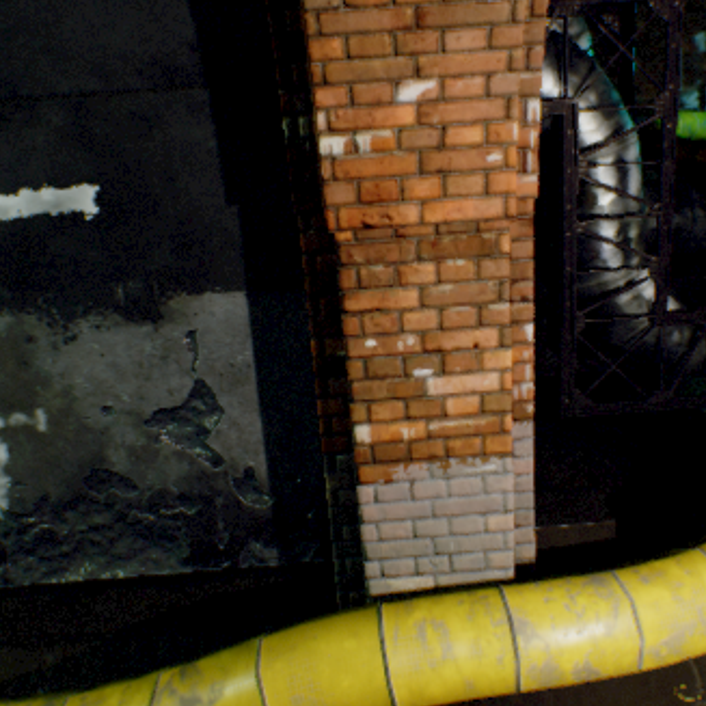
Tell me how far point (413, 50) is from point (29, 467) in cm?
288

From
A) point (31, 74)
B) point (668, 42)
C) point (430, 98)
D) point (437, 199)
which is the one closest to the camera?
point (430, 98)

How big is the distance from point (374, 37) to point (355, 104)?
0.76ft

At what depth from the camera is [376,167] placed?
242 cm

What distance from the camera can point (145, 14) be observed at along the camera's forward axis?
273cm

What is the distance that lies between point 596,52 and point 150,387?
37.5ft

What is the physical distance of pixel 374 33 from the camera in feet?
7.03

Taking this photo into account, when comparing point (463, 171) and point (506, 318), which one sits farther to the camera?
point (506, 318)

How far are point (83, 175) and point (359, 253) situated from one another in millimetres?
1406

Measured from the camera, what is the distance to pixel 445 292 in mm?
2639

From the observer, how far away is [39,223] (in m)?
3.21

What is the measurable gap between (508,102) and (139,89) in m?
1.60

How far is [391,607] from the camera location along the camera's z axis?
2919 millimetres

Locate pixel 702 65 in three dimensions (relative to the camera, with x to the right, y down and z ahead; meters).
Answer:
(6.39, -5.27, 11.93)

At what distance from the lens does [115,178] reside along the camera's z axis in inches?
123

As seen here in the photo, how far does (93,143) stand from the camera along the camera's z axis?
3.04 meters

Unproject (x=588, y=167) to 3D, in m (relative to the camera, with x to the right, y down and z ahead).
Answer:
(1.45, -1.16, 4.10)

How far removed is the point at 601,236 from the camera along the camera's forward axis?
14.0ft

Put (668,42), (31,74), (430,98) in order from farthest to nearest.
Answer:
1. (668,42)
2. (31,74)
3. (430,98)

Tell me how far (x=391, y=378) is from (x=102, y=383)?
160 centimetres

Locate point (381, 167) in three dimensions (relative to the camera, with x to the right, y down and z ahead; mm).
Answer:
(106, -673, 2419)

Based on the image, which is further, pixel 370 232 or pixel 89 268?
pixel 89 268

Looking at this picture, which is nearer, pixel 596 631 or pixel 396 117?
pixel 396 117
